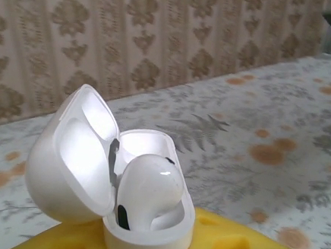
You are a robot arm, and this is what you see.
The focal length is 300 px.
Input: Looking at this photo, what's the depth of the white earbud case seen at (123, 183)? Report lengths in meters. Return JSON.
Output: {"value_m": 0.071}
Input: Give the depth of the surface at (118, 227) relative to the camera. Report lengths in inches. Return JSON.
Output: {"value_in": 2.5}
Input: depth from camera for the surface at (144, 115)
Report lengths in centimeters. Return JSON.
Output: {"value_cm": 52.0}
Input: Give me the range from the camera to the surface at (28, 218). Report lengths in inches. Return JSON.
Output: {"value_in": 12.4}
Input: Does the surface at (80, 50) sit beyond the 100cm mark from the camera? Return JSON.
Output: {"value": false}
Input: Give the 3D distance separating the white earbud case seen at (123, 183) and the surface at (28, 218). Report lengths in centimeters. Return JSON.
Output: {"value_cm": 29.6}
